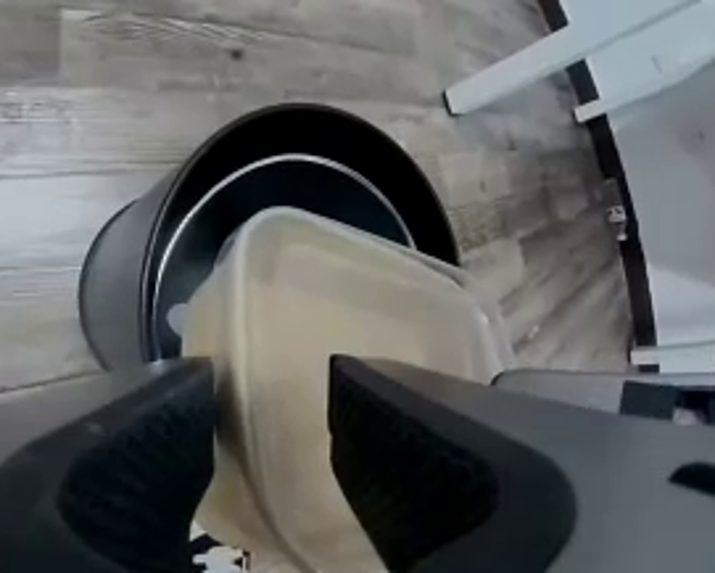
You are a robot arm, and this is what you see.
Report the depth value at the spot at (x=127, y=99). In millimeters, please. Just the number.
368

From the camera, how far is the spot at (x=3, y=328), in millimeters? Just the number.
300

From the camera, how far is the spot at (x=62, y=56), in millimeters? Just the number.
313

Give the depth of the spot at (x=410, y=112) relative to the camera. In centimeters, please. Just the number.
69.8

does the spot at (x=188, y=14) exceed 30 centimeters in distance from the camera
yes

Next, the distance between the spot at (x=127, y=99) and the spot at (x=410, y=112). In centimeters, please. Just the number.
50.3

